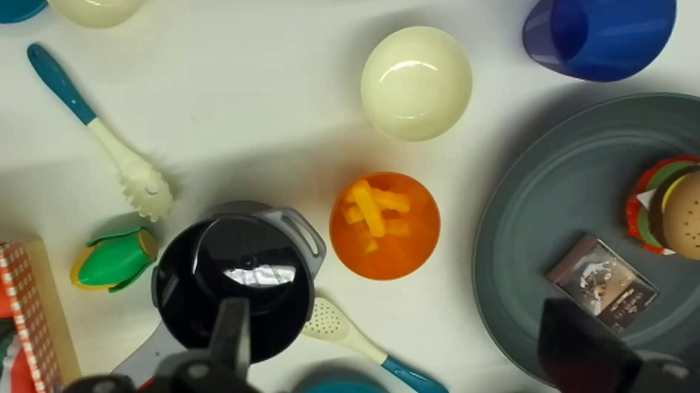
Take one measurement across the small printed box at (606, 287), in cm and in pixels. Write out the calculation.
Real span ≈ 7.9 cm
Edge pixels: (567, 253), (637, 314)
Span in pixels = √((637 − 567)² + (314 − 253)²) = 93 px
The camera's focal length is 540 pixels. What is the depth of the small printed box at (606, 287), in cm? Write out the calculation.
Depth = focal length × real span ÷ span in pixels = 540 × 7.9 ÷ 93 = 45.9 cm
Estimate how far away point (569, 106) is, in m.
0.43
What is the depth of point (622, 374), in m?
0.12
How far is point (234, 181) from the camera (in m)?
0.45
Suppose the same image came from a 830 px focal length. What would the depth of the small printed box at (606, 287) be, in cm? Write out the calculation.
Depth = focal length × real span ÷ span in pixels = 830 × 7.9 ÷ 93 = 70.5 cm
